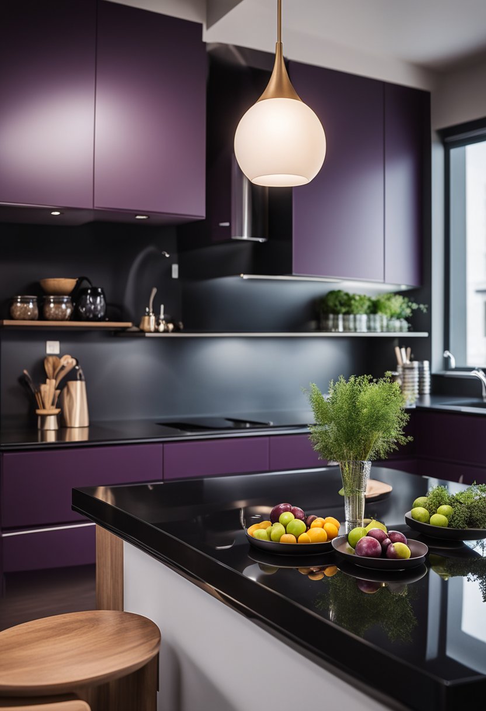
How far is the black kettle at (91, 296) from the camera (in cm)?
374.8
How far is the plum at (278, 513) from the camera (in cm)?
167.5
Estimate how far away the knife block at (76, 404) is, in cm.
375.6
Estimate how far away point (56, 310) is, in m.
3.662
